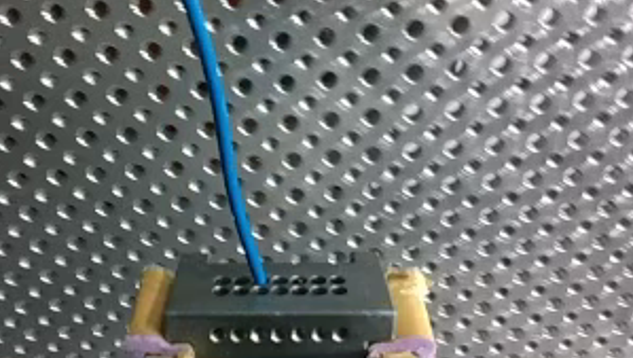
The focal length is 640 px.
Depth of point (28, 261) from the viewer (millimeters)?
339 mm.
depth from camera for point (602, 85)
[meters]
0.305 m.
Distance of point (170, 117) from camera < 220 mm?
No.
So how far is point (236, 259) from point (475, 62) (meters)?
0.157 m.
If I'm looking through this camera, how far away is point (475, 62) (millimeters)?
297 mm.
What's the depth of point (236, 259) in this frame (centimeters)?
34.2 cm.
